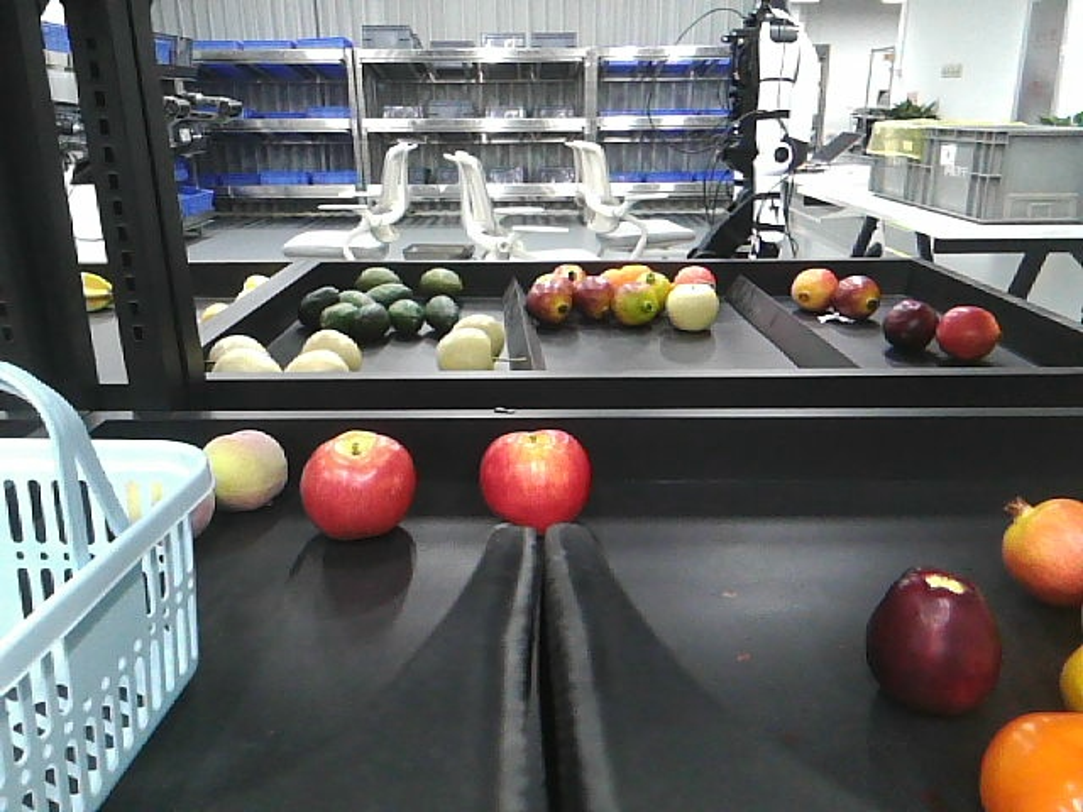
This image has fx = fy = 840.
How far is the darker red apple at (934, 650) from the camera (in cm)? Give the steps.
Actual size ≈ 8.4 cm
Edge pixels: (934, 569), (934, 713)
Size in the image = 713 - 569 = 144 px
Depth = focal length × actual size / size in the image = 840 × 8.4 / 144 = 49.0 cm
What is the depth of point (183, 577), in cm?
52.4
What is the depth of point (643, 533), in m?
0.749
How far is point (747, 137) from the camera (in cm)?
233.2
